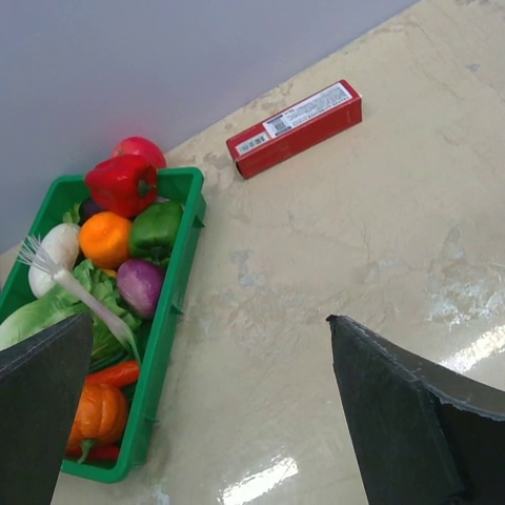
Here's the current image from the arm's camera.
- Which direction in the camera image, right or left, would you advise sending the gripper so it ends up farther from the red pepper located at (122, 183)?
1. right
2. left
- 1.
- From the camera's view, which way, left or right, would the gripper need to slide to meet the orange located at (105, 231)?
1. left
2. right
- 1.
